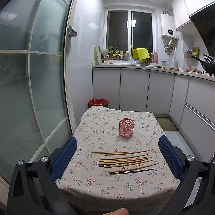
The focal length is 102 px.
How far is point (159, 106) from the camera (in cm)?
150.3
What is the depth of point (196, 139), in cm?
76.8
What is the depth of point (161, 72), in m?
1.303
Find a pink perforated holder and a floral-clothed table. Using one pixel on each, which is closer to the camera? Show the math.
Pink perforated holder: at (126, 127), depth ≈ 60.4 cm
Floral-clothed table: at (102, 187), depth ≈ 31.1 cm
Compare the depths: 31.1 < 60.4
Closer to the camera: floral-clothed table
